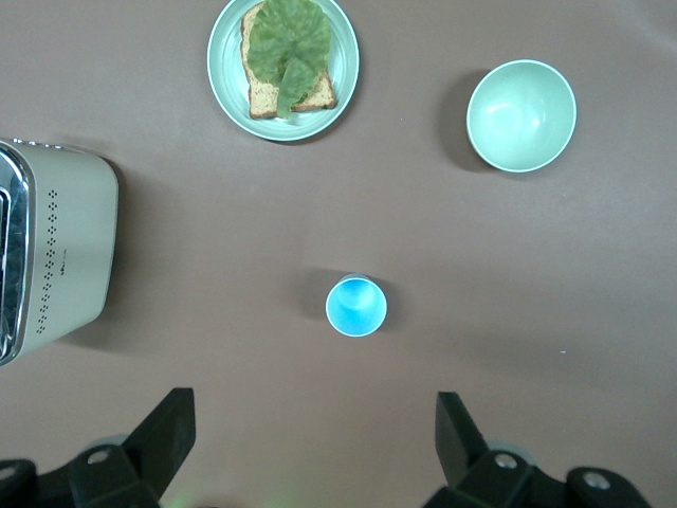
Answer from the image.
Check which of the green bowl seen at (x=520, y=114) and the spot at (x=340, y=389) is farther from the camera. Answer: spot at (x=340, y=389)
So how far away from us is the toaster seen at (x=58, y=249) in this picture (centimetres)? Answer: 46.7
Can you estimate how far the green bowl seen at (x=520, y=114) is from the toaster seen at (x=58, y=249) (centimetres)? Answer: 59.9
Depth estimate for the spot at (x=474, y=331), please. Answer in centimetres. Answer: 60.9
